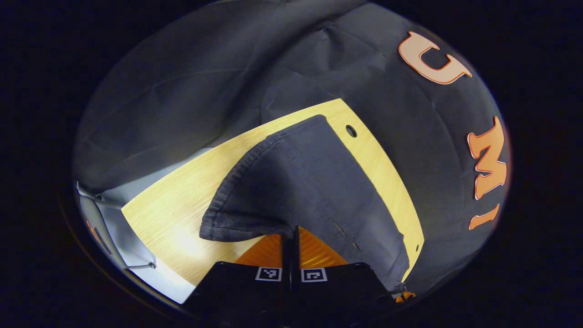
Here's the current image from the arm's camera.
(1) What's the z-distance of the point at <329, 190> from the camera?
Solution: ~0.295 meters.
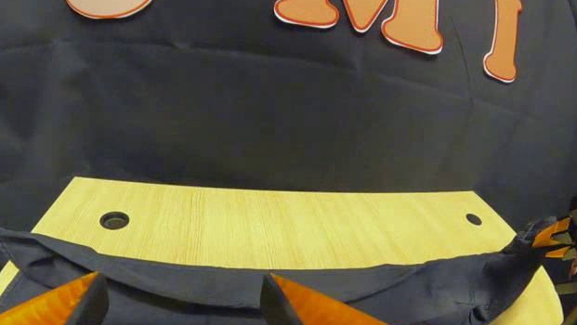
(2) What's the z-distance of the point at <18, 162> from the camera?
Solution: ~0.528 meters.
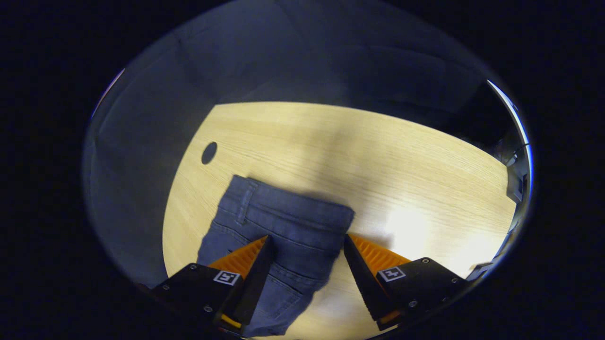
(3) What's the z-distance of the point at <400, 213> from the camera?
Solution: ~0.177 meters.
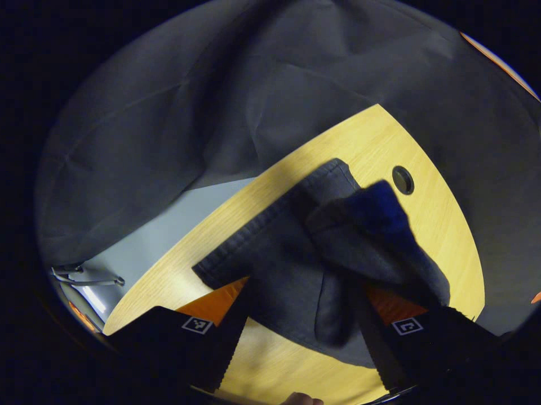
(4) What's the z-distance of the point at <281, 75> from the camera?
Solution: ~0.404 meters.
